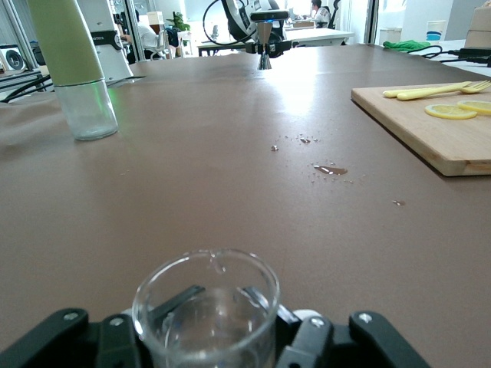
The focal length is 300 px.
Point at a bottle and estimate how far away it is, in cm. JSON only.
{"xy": [73, 64], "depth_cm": 41.1}
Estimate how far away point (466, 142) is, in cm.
30.1
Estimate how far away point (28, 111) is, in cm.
66.9
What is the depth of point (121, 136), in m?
0.462
